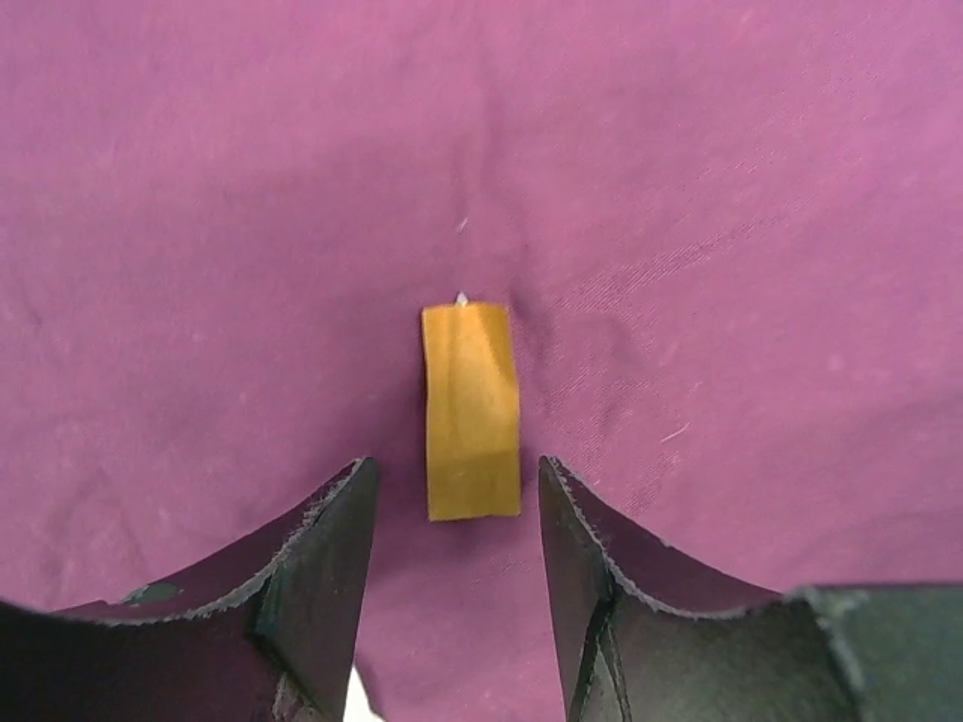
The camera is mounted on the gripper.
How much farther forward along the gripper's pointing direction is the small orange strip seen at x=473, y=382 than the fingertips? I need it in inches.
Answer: Approx. 0.6 in
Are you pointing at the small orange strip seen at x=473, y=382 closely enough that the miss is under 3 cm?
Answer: Yes
